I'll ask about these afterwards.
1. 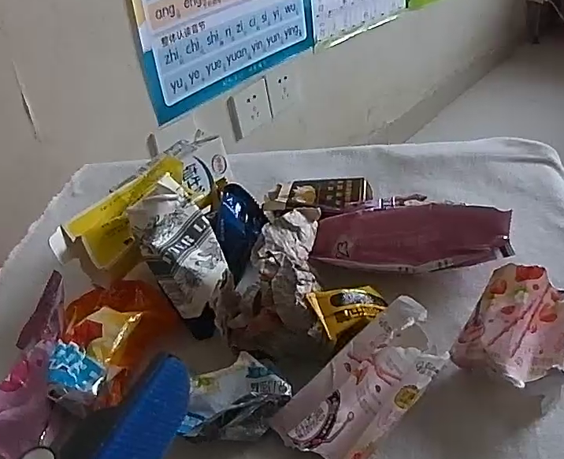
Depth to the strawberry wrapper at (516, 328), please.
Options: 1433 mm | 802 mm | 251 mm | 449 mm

251 mm

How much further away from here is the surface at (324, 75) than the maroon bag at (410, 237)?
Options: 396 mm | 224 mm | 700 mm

700 mm

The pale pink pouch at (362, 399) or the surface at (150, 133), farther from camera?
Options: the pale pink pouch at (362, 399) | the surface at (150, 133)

the surface at (150, 133)

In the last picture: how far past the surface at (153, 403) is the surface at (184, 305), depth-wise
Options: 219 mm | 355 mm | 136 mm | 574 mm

219 mm

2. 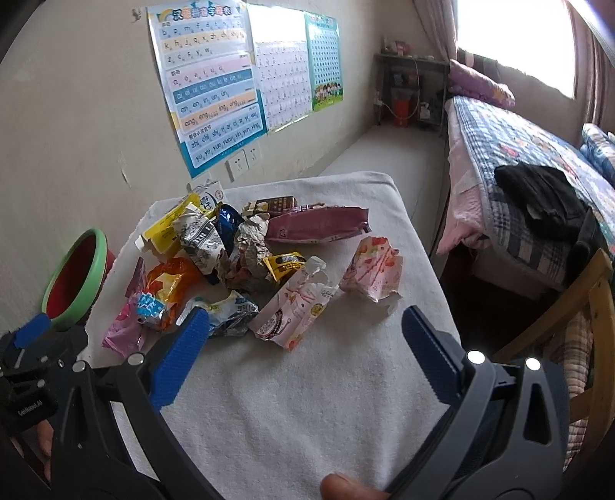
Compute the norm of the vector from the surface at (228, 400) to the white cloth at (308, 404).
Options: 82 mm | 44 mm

82 mm

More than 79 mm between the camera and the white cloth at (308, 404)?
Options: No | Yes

Yes

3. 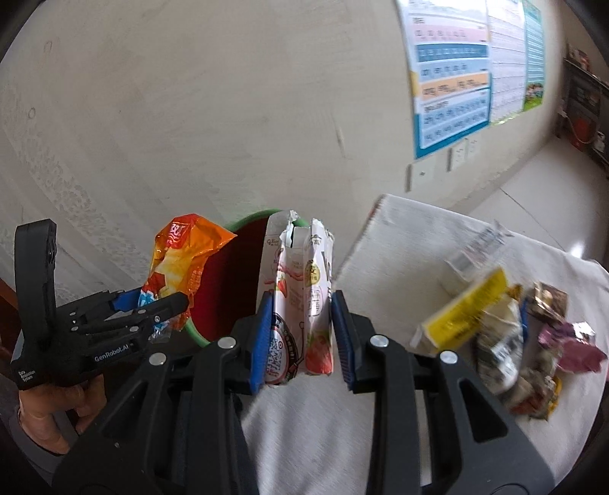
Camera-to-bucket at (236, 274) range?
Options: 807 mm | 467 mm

467 mm

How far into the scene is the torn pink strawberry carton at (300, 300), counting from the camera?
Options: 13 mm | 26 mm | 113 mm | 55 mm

113 mm

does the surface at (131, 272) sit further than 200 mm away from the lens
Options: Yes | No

Yes

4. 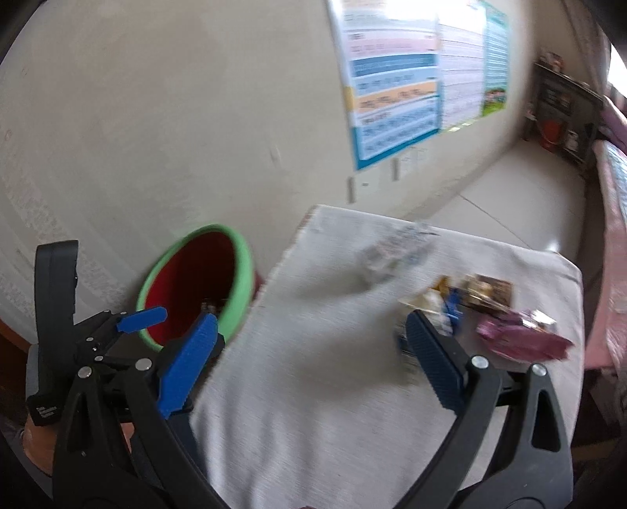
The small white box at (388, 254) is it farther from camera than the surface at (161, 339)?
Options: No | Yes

No

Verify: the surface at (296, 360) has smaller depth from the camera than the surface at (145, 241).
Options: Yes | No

Yes

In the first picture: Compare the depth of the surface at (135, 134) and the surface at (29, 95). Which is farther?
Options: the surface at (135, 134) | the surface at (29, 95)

the surface at (135, 134)

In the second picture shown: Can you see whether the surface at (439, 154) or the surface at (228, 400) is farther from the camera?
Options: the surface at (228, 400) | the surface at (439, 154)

the surface at (439, 154)

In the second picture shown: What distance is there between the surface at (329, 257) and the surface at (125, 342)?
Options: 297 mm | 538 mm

297 mm

